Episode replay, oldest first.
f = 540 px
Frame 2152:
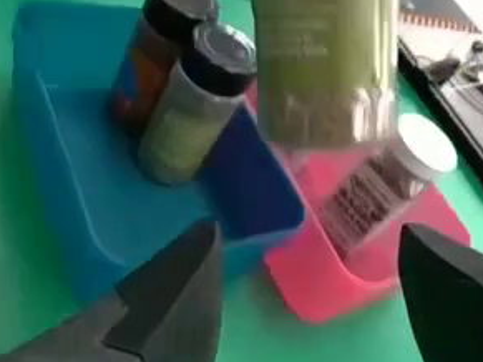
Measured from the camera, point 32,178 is 32 cm away.
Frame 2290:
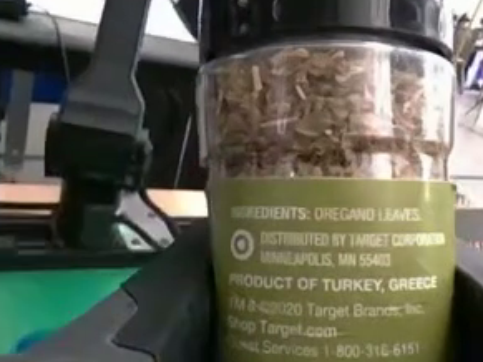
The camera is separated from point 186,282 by 8 cm.
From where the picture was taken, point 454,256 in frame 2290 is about 8 cm away.
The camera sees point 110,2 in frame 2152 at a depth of 46 cm.
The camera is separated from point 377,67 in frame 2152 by 15 cm.
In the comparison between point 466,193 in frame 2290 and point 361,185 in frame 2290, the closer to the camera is point 361,185 in frame 2290.
